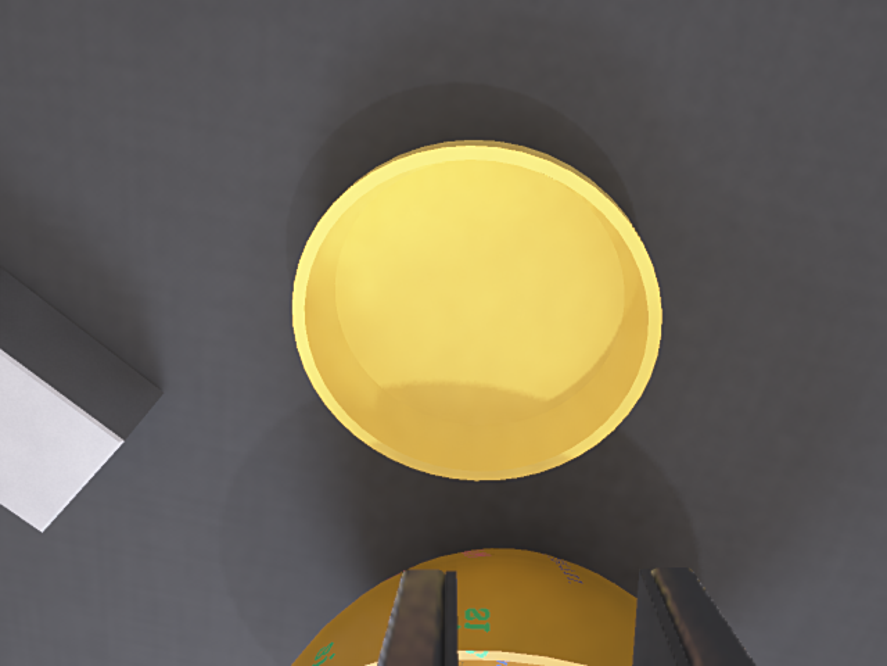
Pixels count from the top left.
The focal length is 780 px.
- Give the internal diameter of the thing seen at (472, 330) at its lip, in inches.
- 3.4 inches
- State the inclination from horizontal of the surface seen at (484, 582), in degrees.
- 71°
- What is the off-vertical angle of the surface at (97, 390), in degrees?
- 0°
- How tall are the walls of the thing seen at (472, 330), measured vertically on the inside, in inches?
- 0.7 inches
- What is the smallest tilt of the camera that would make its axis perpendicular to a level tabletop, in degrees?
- 27°
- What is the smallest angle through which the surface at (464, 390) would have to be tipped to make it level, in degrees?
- 0°
